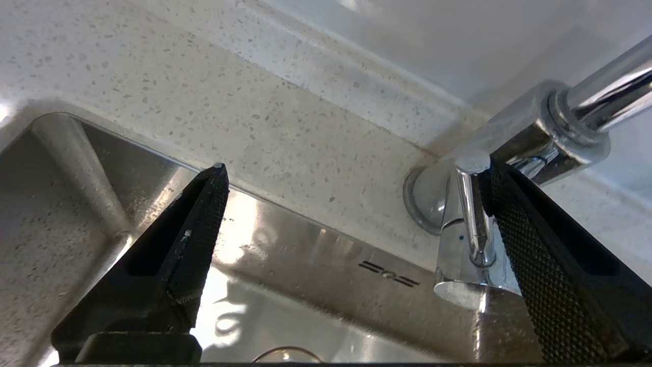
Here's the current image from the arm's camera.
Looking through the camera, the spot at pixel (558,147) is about 14 centimeters away.
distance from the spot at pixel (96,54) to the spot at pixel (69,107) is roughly 4 centimeters
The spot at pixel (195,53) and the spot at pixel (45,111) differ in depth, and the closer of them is the spot at pixel (45,111).
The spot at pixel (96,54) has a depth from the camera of 19 centimeters.
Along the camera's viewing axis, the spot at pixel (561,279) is 7 centimeters out.
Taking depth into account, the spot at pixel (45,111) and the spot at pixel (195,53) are 9 centimeters apart.
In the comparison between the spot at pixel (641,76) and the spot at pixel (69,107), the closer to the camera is the spot at pixel (641,76).
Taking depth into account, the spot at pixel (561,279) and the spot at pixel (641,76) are 9 centimeters apart.
